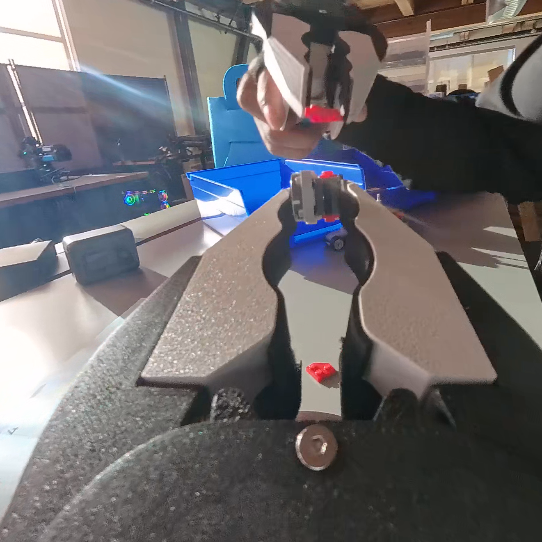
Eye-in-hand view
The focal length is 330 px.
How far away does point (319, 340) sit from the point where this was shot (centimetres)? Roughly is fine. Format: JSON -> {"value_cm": 29}
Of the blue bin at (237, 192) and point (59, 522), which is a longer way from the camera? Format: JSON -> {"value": "blue bin at (237, 192)"}
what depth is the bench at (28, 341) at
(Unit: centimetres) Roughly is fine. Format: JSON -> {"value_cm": 37}
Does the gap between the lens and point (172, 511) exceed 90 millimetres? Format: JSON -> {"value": false}
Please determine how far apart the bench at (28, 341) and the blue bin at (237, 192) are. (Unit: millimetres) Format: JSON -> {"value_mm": 260}
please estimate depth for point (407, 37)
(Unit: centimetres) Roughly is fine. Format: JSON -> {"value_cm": 154}
